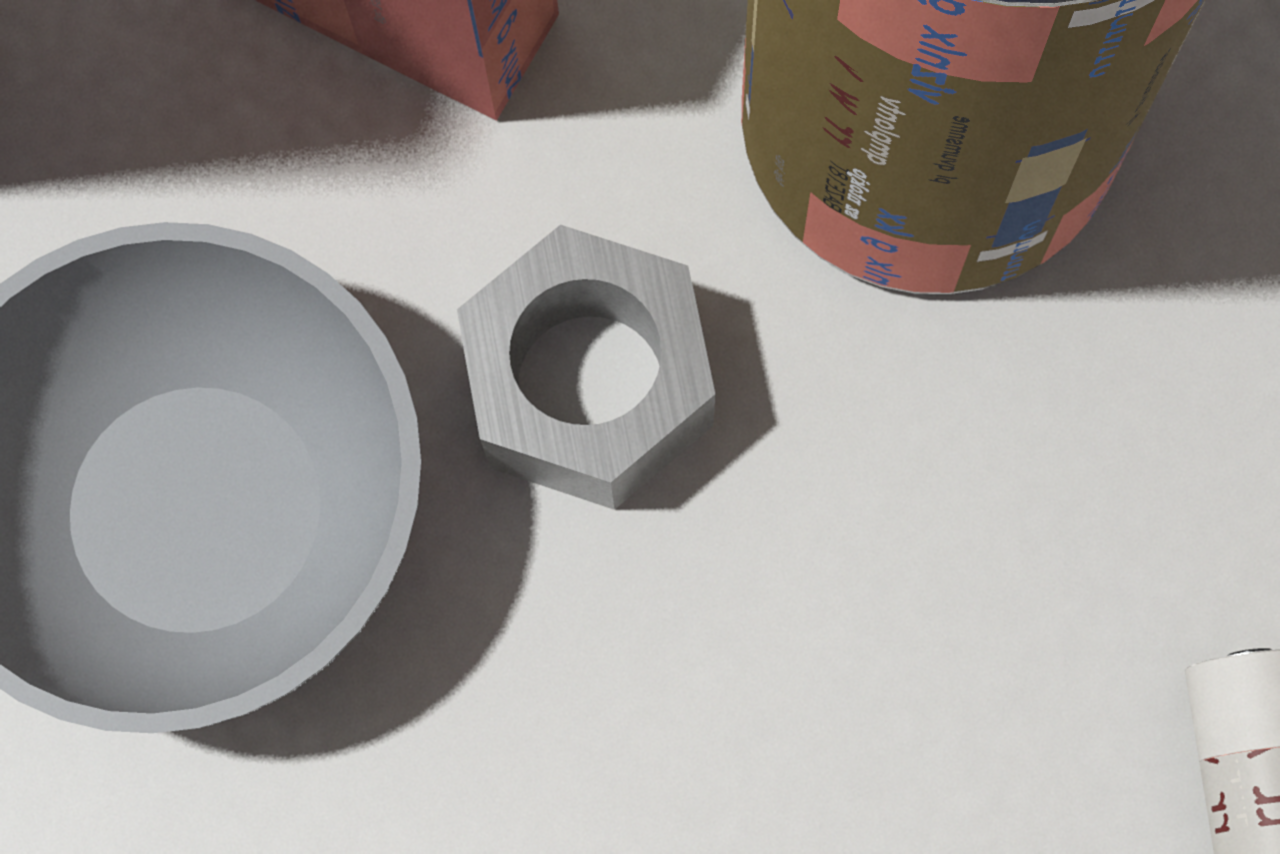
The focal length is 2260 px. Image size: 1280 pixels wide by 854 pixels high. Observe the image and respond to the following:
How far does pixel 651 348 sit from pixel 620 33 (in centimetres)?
5.9

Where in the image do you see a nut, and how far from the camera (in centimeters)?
(557, 297), 37.6 centimeters

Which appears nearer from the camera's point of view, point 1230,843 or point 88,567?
point 1230,843

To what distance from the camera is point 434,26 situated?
0.37 metres

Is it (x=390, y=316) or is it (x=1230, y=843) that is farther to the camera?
(x=390, y=316)

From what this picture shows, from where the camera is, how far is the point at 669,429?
363 millimetres

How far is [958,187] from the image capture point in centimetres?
33.6

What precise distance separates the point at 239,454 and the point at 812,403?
0.318 ft

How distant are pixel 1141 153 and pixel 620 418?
10.7 cm

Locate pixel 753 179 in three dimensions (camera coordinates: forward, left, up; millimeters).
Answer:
(395, -20, 43)

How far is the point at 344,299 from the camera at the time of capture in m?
0.36

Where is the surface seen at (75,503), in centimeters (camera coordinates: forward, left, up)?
(37.9, 9.4, -1.3)

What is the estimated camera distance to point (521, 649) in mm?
375

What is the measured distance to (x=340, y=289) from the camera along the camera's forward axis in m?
0.36

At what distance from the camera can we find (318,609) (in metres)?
0.37

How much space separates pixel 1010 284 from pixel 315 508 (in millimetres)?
124

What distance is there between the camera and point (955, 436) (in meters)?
0.38

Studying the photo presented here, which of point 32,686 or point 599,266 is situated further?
point 599,266
